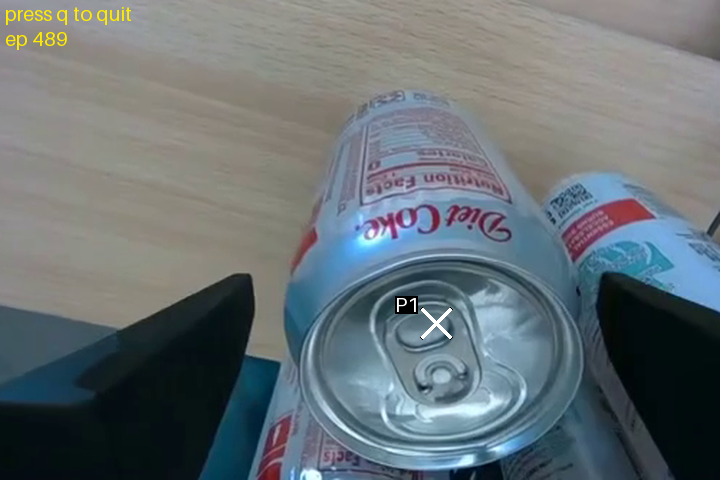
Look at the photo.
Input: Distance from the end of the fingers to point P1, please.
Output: 2.0 centimeters
